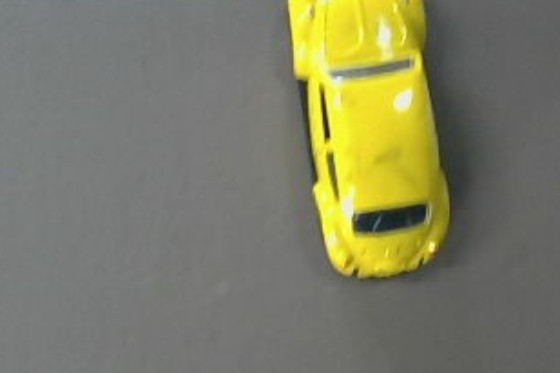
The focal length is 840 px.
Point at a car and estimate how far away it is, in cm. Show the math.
Pixel: (359, 19)
Endpoints: (309, 131), (431, 115)
Apparent size = sqrt((431 - 309)**2 + (131 - 115)**2) = 123 px
Actual size ~ 4.4 cm
Depth = focal length * actual size / apparent size = 840 * 4.4 / 123 = 30.0 cm
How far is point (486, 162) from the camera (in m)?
0.321
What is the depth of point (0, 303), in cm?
31.8
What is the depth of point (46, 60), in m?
0.314
